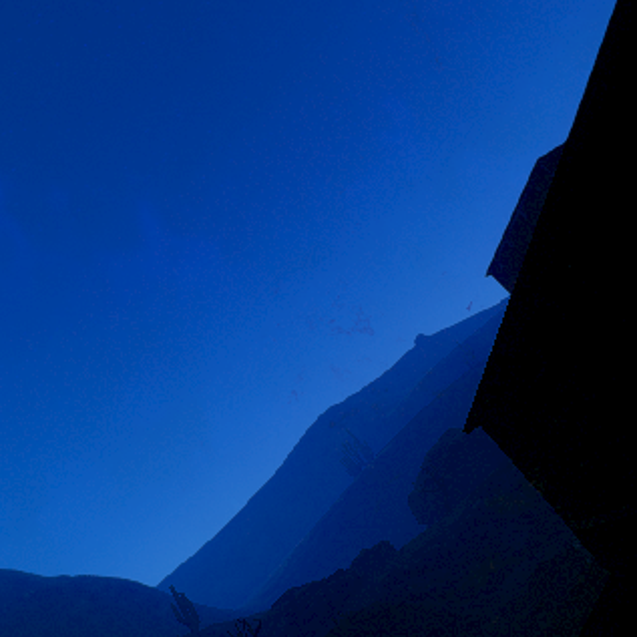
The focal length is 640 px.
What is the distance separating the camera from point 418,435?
3194 inches

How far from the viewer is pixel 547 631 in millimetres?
22002

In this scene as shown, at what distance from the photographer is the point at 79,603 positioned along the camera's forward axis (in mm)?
75253

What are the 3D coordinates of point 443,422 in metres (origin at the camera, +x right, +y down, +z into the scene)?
(15.65, 12.64, 79.32)

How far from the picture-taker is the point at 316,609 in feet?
151

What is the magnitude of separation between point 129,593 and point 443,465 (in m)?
42.0

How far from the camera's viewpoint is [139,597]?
79931mm

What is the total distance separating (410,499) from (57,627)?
35499 millimetres

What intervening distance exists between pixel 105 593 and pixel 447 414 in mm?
41498

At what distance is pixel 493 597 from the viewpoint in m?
37.8

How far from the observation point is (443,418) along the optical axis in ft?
262

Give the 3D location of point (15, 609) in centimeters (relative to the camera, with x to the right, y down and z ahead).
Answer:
(-2889, 2821, 7508)

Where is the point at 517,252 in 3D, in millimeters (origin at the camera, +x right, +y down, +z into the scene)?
(8702, -2784, 26782)

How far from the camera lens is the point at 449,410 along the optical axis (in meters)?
79.9

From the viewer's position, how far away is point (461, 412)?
78.4 m
